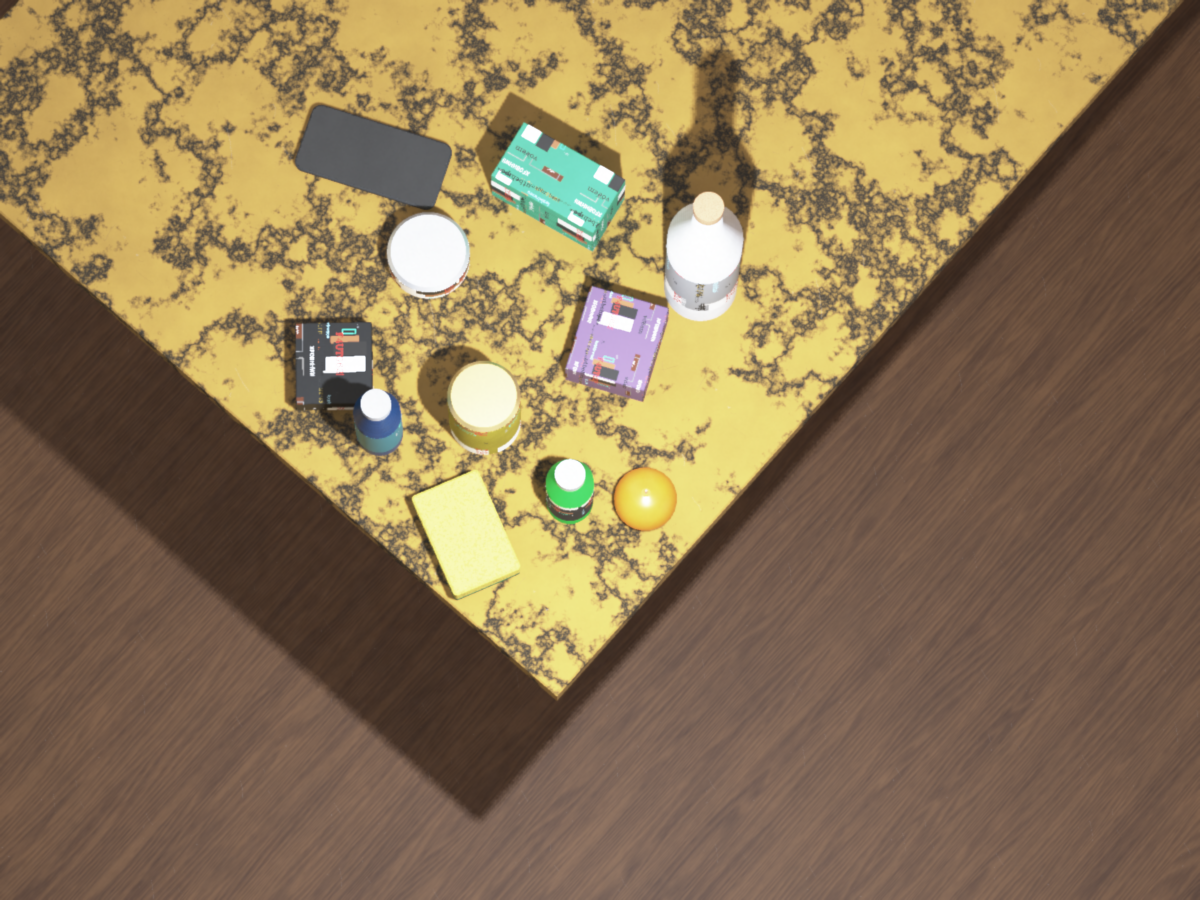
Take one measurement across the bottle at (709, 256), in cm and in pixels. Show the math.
Physical size ≈ 7.5 cm
Endpoints: (666, 252), (740, 259)
Size in pixels = √((740 − 666)² + (259 − 252)²) = 74 px
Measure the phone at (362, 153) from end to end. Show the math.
Physical size ≈ 15.2 cm
Endpoints: (303, 135), (443, 179)
Size in pixels = √((443 − 303)² + (179 − 135)²) = 147 px
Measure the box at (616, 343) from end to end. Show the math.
Physical size ≈ 9.9 cm
Endpoints: (603, 389), (630, 297)
Size in pixels = √((630 − 603)² + (389 − 297)²) = 96 px
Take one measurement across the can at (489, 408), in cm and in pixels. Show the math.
Physical size ≈ 7.3 cm
Endpoints: (448, 408), (520, 408)
Size in pixels = 520 − 448 = 72 px
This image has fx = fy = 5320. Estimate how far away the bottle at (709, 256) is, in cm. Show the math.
Distance = focal length × physical size / size in pixels = 5320 × 7.5 / 74 = 539.2 cm
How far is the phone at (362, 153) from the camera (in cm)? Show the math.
Distance = focal length × physical size / size in pixels = 5320 × 15.2 / 147 = 550.1 cm
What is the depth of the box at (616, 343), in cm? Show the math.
Distance = focal length × physical size / size in pixels = 5320 × 9.9 / 96 = 548.6 cm
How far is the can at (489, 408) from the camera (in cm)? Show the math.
Distance = focal length × physical size / size in pixels = 5320 × 7.3 / 72 = 539.4 cm
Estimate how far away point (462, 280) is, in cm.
549.3
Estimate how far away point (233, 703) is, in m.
6.056
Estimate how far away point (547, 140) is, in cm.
545.7
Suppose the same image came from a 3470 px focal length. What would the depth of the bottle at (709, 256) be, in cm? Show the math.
Distance = focal length × physical size / size in pixels = 3470 × 7.5 / 74 = 351.7 cm
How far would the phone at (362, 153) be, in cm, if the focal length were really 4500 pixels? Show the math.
Distance = focal length × physical size / size in pixels = 4500 × 15.2 / 147 = 465.3 cm
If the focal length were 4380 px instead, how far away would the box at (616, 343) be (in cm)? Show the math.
Distance = focal length × physical size / size in pixels = 4380 × 9.9 / 96 = 451.7 cm
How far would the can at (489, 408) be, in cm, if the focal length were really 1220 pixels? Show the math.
Distance = focal length × physical size / size in pixels = 1220 × 7.3 / 72 = 123.7 cm
